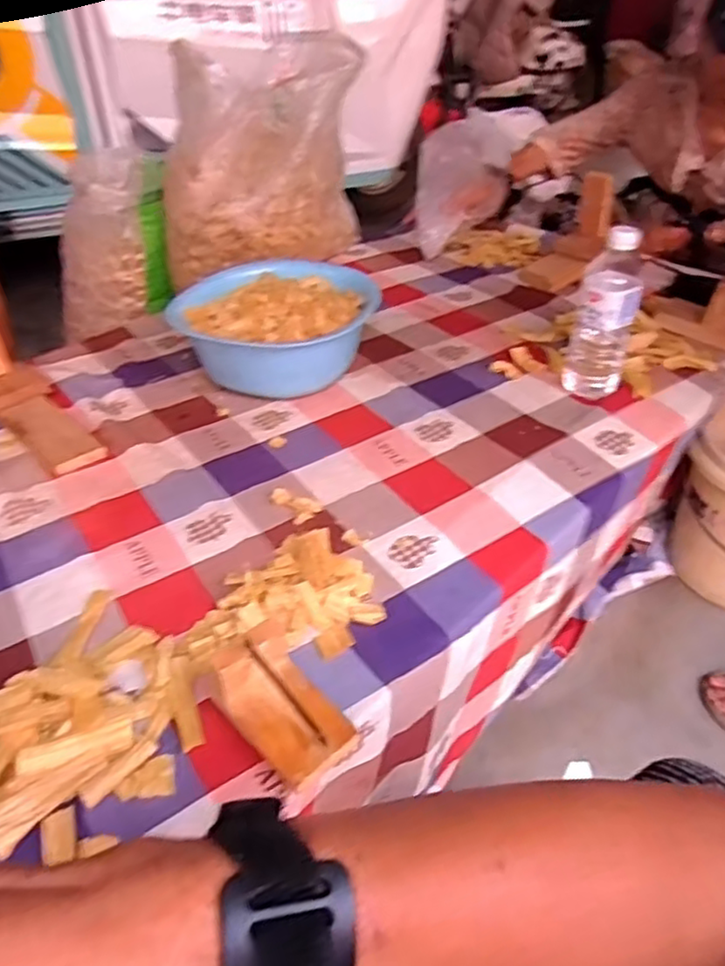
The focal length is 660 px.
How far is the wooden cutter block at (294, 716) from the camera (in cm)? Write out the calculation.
Edges: (230, 646), (326, 770)
True size ~ 11.8 cm
Size in the image = sqrt((326 - 230)**2 + (770 - 646)**2) = 157 px
Depth = focal length * true size / size in the image = 660 * 11.8 / 157 = 49.6 cm
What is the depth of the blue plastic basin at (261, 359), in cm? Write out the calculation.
Edges: (164, 310), (378, 310)
True size ~ 30.3 cm
Size in the image = 378 - 164 = 214 px
Depth = focal length * true size / size in the image = 660 * 30.3 / 214 = 93.4 cm
